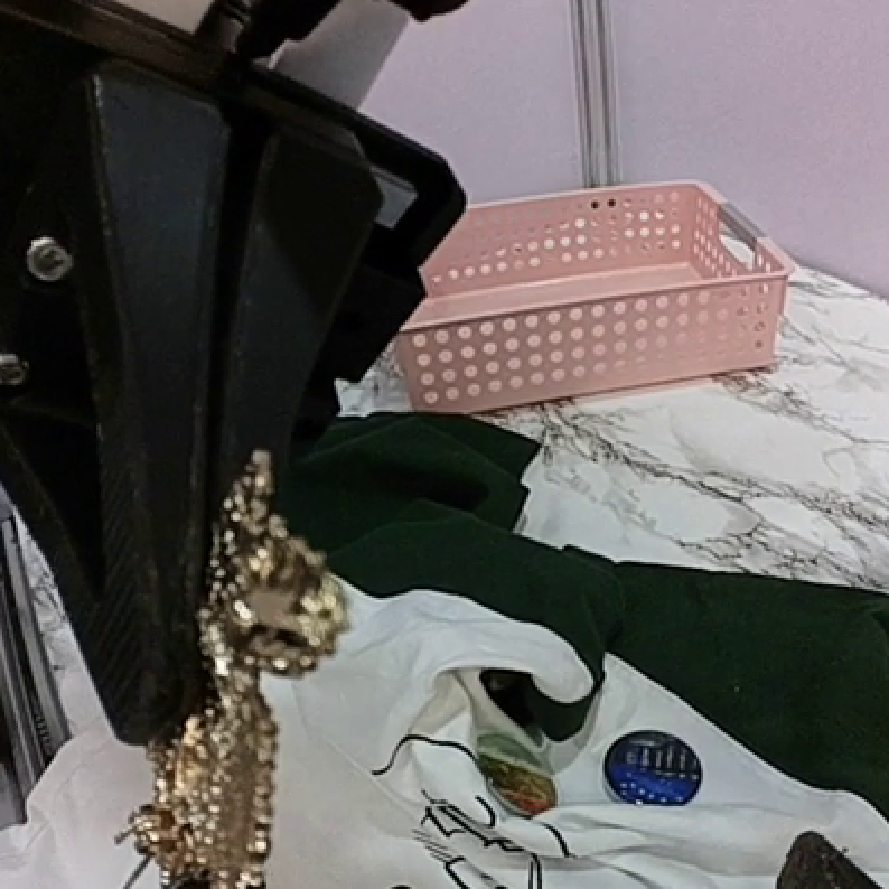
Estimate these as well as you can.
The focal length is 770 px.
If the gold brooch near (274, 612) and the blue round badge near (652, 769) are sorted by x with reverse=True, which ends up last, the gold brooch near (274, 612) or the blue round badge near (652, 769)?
the gold brooch
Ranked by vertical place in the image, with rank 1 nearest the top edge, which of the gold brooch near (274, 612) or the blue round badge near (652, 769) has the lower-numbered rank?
the gold brooch
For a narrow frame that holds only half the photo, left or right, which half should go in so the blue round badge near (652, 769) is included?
right
